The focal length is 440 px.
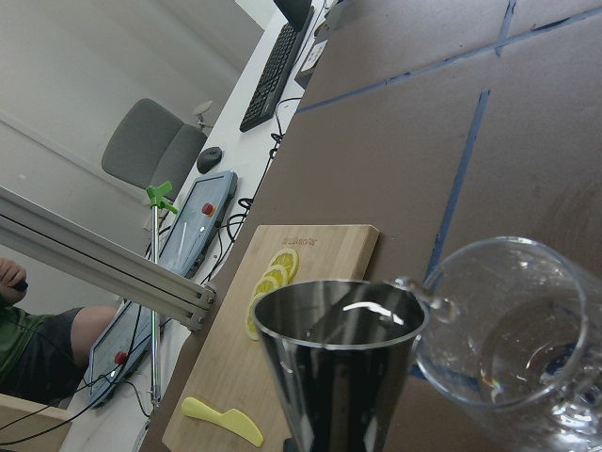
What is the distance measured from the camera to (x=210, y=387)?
565 millimetres

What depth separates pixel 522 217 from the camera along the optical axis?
0.387m

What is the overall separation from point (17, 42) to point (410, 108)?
244.8 centimetres

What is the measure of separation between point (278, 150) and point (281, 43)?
2.379 ft

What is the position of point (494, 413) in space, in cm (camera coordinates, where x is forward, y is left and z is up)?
(14.2, -6.3, -6.0)

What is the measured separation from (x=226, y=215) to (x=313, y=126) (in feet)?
1.328

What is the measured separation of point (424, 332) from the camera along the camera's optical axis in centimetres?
16.4

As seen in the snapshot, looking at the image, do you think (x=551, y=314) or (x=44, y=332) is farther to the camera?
(x=44, y=332)

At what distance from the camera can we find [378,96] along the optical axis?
653 mm

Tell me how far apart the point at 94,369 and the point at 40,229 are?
70.9cm

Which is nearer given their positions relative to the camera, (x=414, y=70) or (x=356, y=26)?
(x=414, y=70)

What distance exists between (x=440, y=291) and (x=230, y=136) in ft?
4.079

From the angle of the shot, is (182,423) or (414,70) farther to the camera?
(414,70)

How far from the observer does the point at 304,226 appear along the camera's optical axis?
0.594m

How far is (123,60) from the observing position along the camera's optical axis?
8.485 feet

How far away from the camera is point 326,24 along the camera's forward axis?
99.4cm

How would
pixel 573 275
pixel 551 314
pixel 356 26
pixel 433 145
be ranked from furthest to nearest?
1. pixel 356 26
2. pixel 433 145
3. pixel 551 314
4. pixel 573 275

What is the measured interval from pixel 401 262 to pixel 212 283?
1.187 ft

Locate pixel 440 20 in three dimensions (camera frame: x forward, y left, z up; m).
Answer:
(0.636, -0.203, 0.303)

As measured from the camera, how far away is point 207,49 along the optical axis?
8.582ft

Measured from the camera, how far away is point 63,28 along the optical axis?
2.386 m

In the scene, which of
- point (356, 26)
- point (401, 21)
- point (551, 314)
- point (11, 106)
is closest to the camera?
point (551, 314)

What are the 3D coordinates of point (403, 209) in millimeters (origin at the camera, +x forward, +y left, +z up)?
(498, -117, 22)
